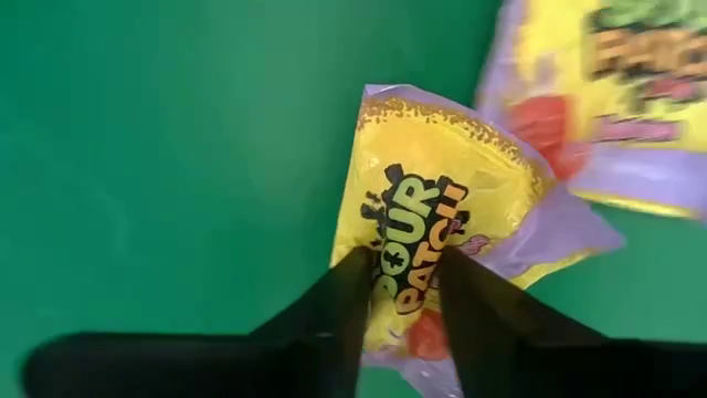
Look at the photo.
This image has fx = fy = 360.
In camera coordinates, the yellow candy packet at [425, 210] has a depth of 3.5 inches.
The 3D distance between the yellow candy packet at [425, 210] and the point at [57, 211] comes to 4.6 inches.
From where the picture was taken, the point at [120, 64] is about 4.1 inches away.
